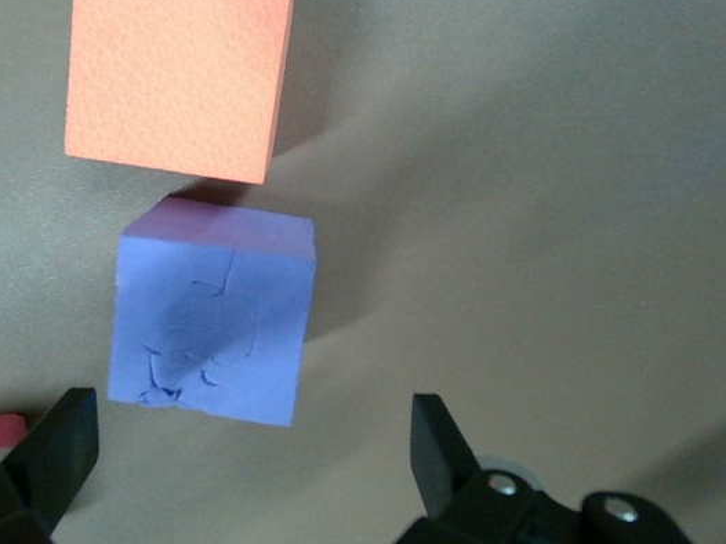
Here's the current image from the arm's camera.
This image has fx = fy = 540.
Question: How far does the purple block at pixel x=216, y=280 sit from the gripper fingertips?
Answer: 0.045 m

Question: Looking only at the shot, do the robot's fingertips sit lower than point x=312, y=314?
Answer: yes

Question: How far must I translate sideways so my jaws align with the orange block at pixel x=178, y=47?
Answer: left: 0.021 m

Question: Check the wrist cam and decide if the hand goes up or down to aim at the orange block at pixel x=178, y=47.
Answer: up

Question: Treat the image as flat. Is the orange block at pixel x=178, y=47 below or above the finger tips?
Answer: above

